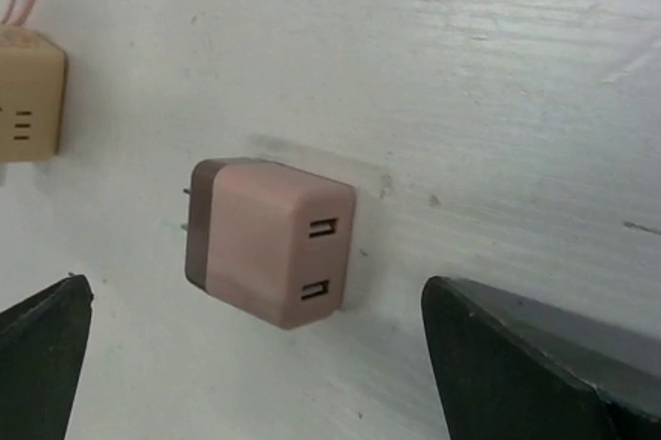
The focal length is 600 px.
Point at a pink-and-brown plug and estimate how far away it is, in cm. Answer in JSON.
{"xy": [265, 242], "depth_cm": 16.0}
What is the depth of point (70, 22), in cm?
28.9
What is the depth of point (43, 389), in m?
0.118
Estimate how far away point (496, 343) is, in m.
0.104
